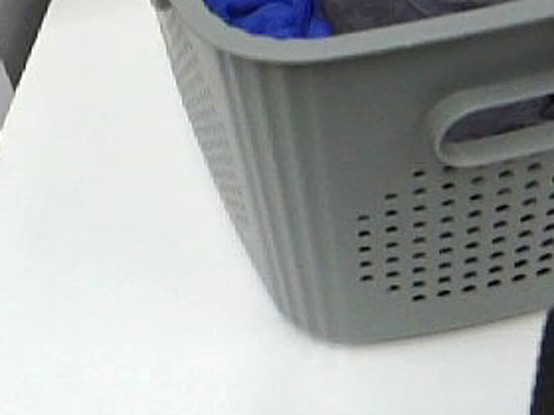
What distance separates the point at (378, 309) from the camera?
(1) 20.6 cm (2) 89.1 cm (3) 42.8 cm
3
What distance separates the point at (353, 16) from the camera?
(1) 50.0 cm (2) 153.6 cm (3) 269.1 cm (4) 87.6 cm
1
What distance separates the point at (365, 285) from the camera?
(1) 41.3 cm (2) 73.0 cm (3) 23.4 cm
1
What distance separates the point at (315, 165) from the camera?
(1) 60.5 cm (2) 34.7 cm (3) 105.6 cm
2
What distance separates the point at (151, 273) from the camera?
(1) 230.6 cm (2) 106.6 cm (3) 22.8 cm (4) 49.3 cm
4
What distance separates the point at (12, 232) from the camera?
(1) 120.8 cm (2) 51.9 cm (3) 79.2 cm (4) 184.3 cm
2
